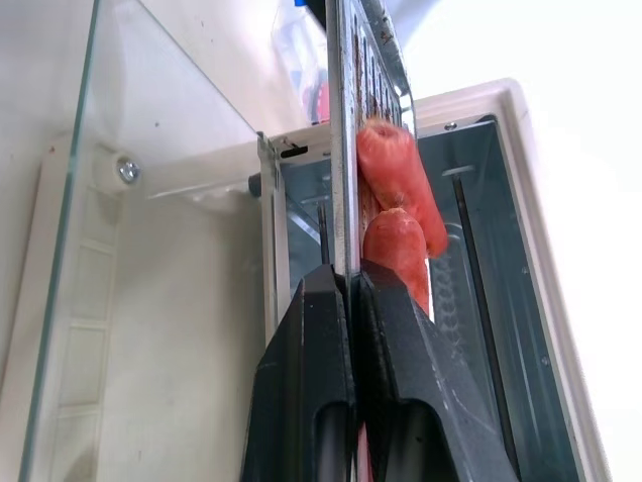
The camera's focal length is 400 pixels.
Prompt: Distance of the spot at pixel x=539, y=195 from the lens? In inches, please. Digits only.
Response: 8.3

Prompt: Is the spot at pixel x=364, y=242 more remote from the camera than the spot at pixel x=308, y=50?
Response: nope

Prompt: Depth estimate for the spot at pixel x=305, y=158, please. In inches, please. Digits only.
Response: 10.6

